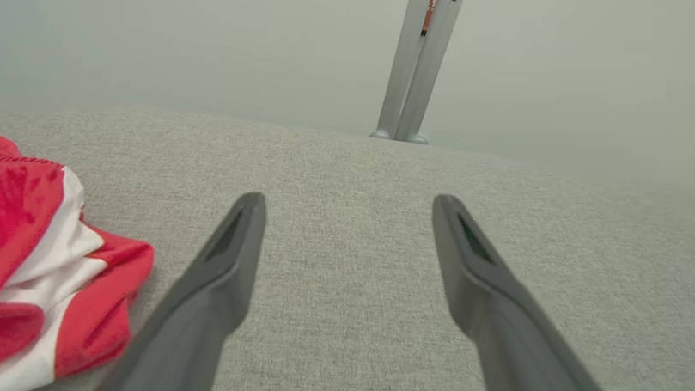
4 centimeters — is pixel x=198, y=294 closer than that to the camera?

no

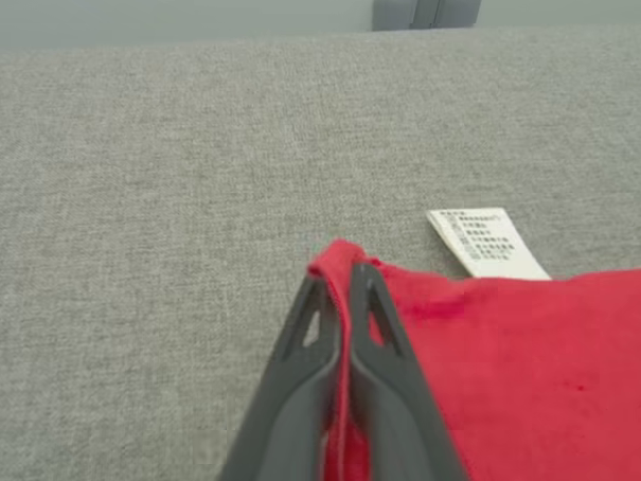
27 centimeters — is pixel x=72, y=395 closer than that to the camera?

yes

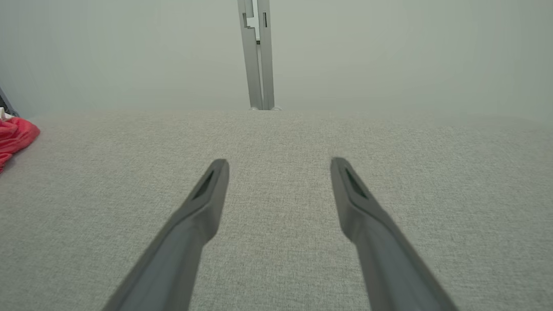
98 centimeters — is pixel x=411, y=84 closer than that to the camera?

yes

